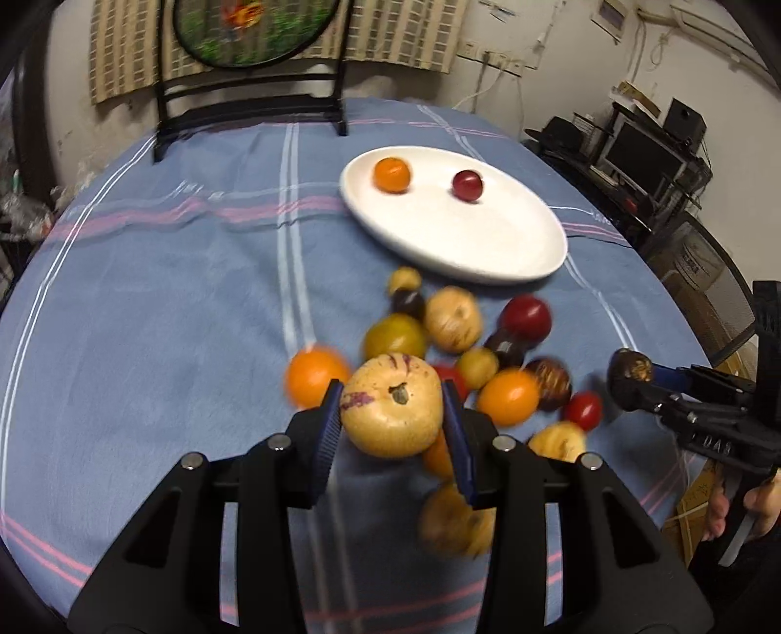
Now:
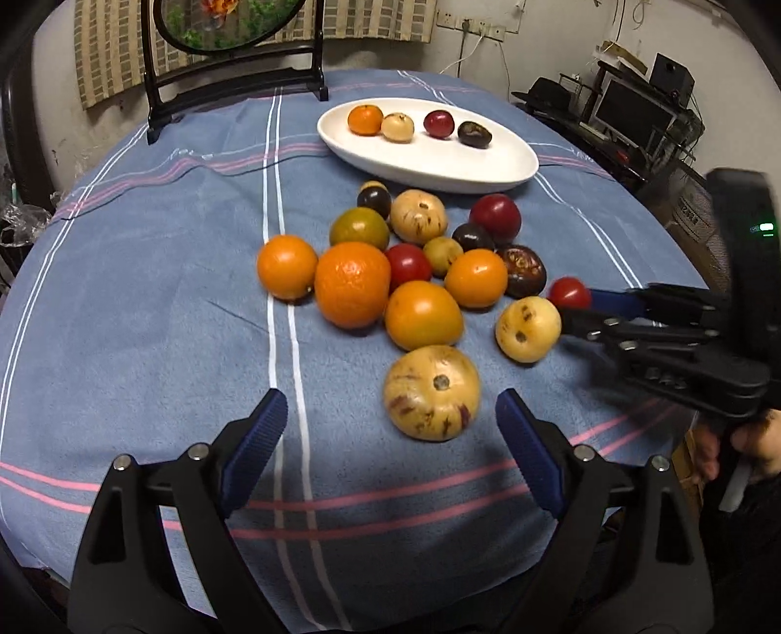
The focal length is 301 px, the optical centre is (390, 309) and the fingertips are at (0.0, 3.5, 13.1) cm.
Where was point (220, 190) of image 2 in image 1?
[232, 251]
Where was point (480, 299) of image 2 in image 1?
[512, 422]
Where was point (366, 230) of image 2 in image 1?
[405, 347]
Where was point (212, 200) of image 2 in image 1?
[223, 265]
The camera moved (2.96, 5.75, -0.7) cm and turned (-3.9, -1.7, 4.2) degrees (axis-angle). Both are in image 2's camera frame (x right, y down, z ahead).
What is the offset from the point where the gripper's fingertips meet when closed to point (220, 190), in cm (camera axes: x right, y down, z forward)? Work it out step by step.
Match in image 1: (232, 251)
Lens distortion: too large to triangulate
Depth ~ 22.5 cm
Right of the camera ~ -15.3 cm
Down from the camera ~ -10.8 cm
From the fingertips = (right, down, depth) - fingertips = (-15.3, -10.8, 22.5) - (0.0, 3.5, 13.1) = (-15.3, -14.3, 9.4) cm
Would closing now pinch that exact spot? no
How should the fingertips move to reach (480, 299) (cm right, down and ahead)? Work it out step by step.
Match in image 1: (512, 422)
Lens distortion: too large to triangulate
Depth ~ 17.3 cm
Right of the camera = (x - centre x) * depth / focal length = (480 - 390) * 17.3 / 301 = 5.2 cm
Down from the camera = (y - centre y) * depth / focal length = (299 - 309) * 17.3 / 301 = -0.6 cm
From the fingertips = (right, down, depth) - fingertips = (5.2, -0.6, 17.3) - (0.0, 3.5, 13.1) = (5.2, -4.1, 4.2) cm
Would closing now pinch that exact spot? no
